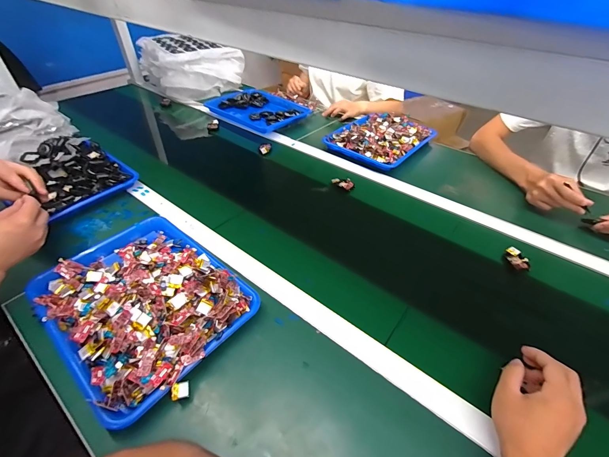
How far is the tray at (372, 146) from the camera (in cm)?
93.6
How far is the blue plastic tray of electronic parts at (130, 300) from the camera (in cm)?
49.4
